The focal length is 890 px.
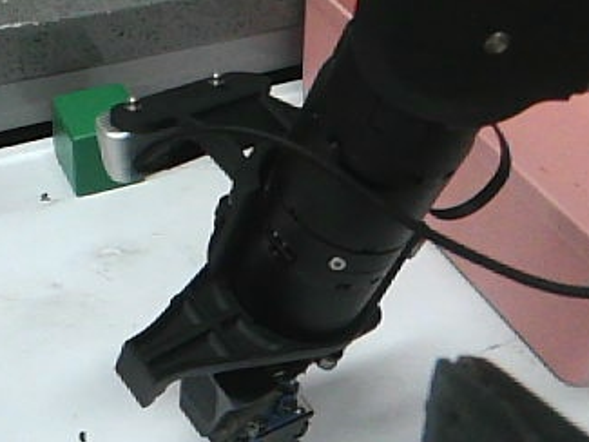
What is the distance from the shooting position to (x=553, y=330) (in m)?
0.48

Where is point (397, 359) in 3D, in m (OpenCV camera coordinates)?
(0.055, 0.075, 0.491)

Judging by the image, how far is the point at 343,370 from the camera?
482mm

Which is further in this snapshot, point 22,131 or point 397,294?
point 22,131

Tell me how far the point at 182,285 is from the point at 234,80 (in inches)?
7.79

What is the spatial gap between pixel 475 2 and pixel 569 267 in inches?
10.04

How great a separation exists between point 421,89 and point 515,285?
275 mm

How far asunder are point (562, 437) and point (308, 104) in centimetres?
20.8

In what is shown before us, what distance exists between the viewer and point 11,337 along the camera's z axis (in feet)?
1.55

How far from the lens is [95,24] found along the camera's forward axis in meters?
0.56

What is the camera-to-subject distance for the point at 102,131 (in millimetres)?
334

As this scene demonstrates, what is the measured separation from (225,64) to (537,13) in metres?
0.42

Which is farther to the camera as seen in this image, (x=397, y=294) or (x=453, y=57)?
(x=397, y=294)

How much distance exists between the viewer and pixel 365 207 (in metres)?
0.29

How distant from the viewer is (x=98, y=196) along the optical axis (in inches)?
22.16

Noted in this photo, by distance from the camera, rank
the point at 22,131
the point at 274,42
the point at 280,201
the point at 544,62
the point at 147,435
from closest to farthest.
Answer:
the point at 544,62
the point at 280,201
the point at 147,435
the point at 22,131
the point at 274,42

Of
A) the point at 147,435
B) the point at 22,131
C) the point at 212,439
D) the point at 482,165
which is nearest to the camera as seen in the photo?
the point at 212,439

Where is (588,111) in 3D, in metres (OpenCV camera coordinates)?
(0.218, -0.082, 0.691)

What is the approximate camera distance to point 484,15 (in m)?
0.23

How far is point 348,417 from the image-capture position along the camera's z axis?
1.507ft

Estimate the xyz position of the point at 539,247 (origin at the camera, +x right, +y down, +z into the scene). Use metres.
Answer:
(0.125, 0.013, 0.473)

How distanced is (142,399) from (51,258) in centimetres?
22.5

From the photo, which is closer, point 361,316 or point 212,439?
point 361,316
